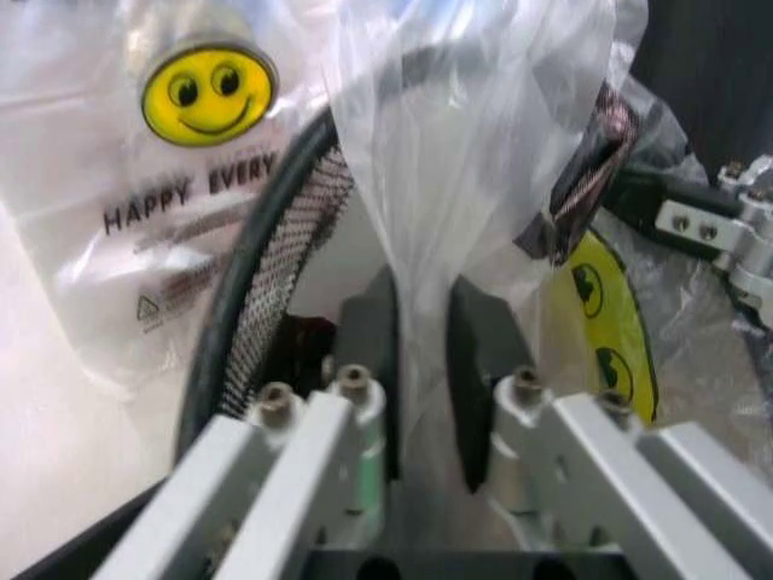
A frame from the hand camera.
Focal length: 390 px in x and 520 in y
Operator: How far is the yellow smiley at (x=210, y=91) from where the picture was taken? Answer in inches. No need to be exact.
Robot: The depth is 13 inches.
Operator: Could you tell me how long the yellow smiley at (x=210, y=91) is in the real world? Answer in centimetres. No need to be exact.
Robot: It measures roughly 11 centimetres.
